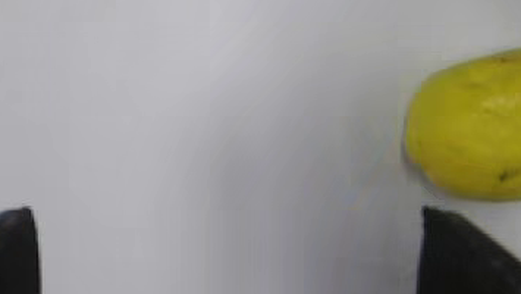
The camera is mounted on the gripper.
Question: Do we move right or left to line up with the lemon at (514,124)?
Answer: right

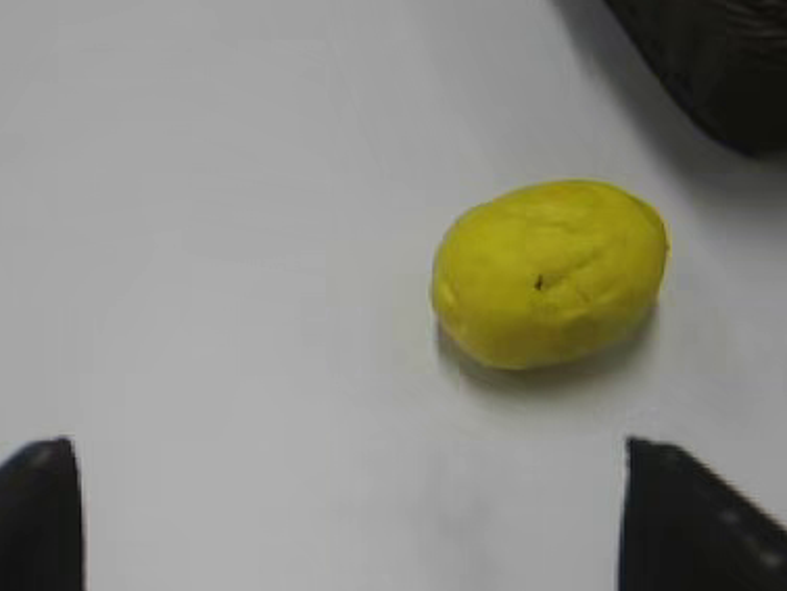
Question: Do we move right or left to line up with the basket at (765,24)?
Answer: right

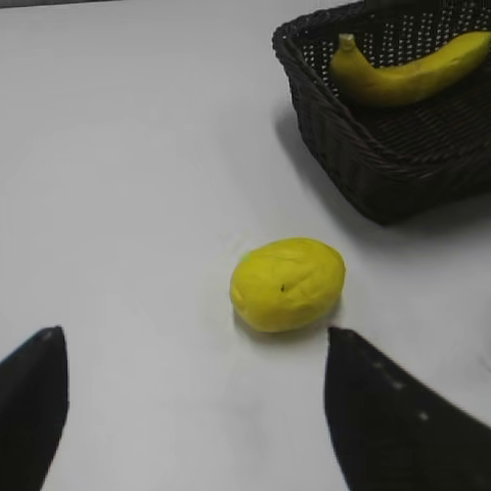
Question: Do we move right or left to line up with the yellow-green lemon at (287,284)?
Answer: right

